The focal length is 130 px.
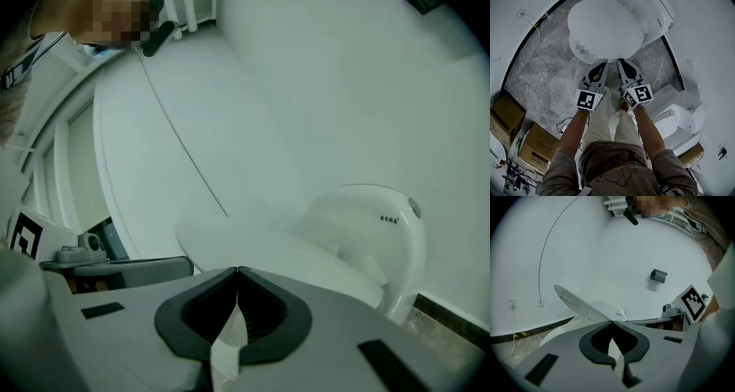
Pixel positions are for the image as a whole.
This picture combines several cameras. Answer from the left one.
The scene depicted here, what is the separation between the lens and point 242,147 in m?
0.93

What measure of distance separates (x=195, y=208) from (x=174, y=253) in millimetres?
411

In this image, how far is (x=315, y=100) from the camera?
1.784ft

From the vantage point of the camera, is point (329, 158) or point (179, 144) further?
point (179, 144)

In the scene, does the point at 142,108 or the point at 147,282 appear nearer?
the point at 147,282

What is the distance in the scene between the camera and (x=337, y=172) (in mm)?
632

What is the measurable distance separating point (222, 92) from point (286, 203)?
42.13 inches

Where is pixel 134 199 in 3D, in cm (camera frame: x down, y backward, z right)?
(2.1, -80.3, -86.1)

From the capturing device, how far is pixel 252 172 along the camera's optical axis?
95.0cm

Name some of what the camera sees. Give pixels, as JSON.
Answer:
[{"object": "lid", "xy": [266, 250]}]

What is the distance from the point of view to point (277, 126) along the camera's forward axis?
0.98 m

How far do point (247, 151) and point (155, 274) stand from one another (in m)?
0.95

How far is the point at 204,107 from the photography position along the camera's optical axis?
0.88 meters

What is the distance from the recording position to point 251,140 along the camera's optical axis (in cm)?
94.4

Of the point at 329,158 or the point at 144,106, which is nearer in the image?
the point at 329,158

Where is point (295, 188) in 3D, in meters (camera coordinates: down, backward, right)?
(-0.063, -1.012, 0.412)

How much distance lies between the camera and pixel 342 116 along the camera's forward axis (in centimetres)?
44.9

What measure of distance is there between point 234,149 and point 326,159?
625 millimetres
